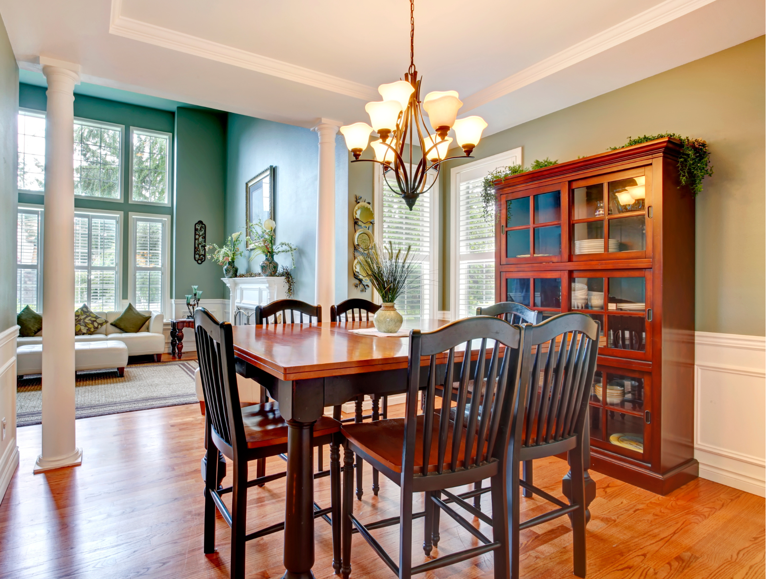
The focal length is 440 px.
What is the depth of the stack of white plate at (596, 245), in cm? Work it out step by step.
Endpoints: (574, 247), (619, 244)
Real size ≈ 28.5 cm
Size in pixels = √((619 − 574)² + (247 − 244)²) = 45 px
Depth = focal length × real size ÷ size in pixels = 440 × 28.5 ÷ 45 = 278.7 cm
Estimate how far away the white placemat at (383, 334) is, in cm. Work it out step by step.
Endpoints: (350, 331), (409, 332)
Real size ≈ 30.4 cm
Size in pixels = √((409 − 350)² + (332 − 331)²) = 59 px
Depth = focal length × real size ÷ size in pixels = 440 × 30.4 ÷ 59 = 226.7 cm
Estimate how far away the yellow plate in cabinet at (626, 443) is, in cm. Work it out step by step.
Endpoints: (610, 435), (643, 446)
Real size ≈ 20.3 cm
Size in pixels = √((643 − 610)² + (446 − 435)²) = 35 px
Depth = focal length × real size ÷ size in pixels = 440 × 20.3 ÷ 35 = 255.2 cm
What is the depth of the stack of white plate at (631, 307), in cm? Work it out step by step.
Endpoints: (616, 307), (645, 307)
Real size ≈ 16.5 cm
Size in pixels = 645 − 616 = 29 px
Depth = focal length × real size ÷ size in pixels = 440 × 16.5 ÷ 29 = 250.3 cm
